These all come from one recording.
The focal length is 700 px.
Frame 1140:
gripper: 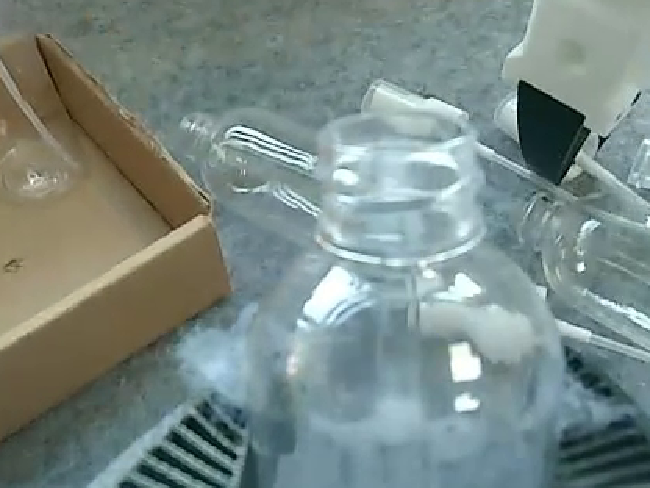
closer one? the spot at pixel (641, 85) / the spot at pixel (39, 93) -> The spot at pixel (641, 85)
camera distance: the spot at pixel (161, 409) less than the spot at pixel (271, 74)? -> Yes
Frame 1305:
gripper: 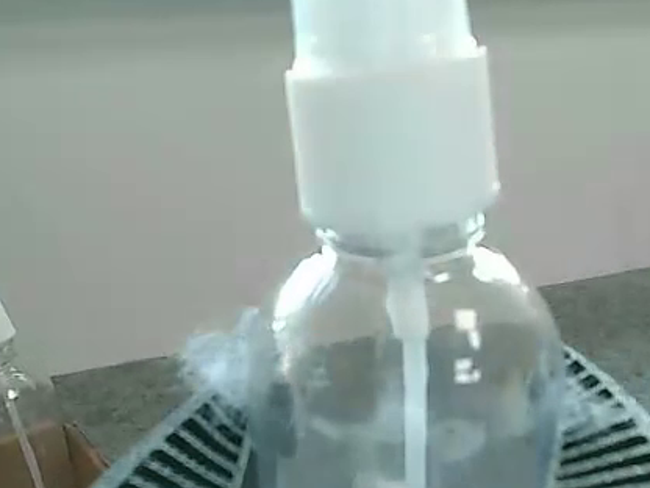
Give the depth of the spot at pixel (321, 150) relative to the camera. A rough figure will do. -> 0.09 m
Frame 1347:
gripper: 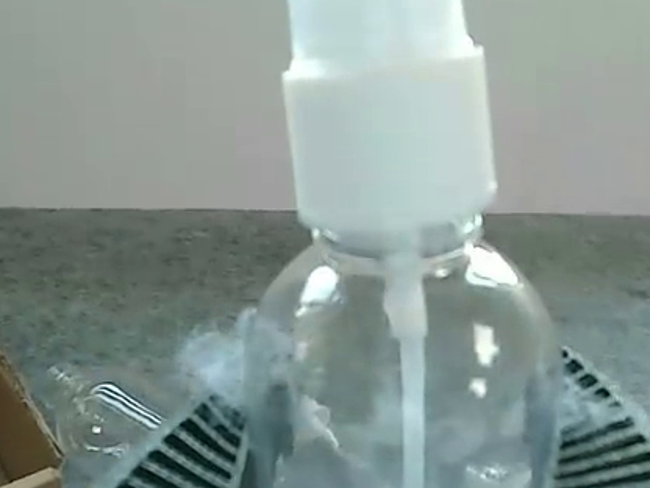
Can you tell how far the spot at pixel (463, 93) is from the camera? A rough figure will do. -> 0.08 m
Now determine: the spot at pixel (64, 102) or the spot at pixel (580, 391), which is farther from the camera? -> The spot at pixel (64, 102)
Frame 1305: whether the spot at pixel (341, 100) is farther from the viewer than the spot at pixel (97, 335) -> No
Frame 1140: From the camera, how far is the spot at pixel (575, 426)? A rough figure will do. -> 0.10 m
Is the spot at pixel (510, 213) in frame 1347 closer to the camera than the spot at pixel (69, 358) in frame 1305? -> No
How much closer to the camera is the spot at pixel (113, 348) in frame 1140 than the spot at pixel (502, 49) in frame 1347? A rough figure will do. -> 0.30 m
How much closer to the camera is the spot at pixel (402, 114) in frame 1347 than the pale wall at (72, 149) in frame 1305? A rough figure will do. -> 0.35 m
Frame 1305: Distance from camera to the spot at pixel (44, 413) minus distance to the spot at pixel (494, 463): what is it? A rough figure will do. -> 0.19 m
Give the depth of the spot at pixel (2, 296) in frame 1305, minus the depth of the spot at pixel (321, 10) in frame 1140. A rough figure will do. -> 0.07 m
